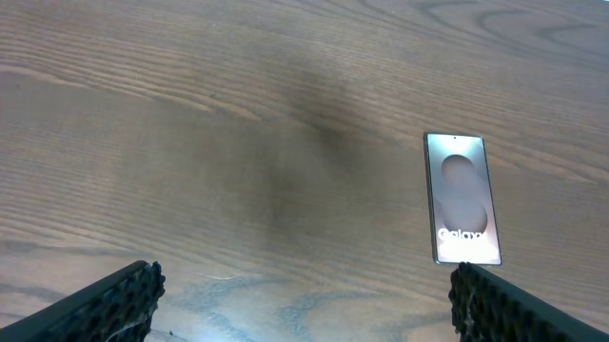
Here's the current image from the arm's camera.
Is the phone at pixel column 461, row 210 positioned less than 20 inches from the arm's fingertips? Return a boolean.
true
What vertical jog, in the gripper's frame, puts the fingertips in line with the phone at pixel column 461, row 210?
down 5.3 inches
